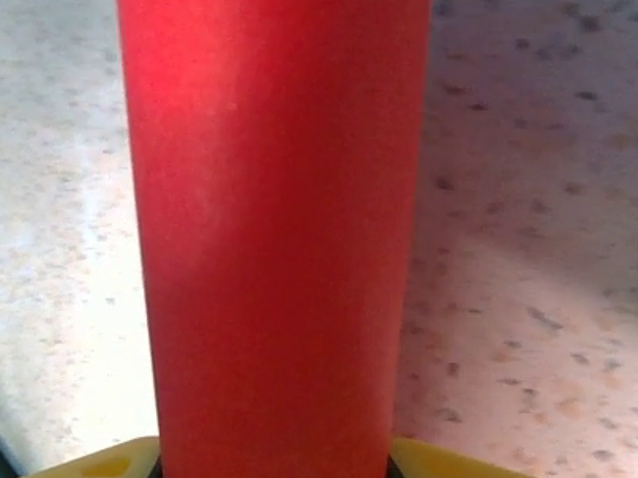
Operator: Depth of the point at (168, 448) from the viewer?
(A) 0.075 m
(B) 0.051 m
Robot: A
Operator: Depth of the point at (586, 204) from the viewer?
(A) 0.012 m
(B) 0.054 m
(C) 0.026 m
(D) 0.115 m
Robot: D
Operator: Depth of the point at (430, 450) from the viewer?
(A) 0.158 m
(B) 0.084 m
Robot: B
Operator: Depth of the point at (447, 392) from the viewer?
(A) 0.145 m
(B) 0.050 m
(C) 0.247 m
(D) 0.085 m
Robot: A
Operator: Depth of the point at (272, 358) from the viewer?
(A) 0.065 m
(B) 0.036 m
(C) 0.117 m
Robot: A
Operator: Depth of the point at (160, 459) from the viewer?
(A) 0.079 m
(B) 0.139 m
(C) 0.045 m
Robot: A
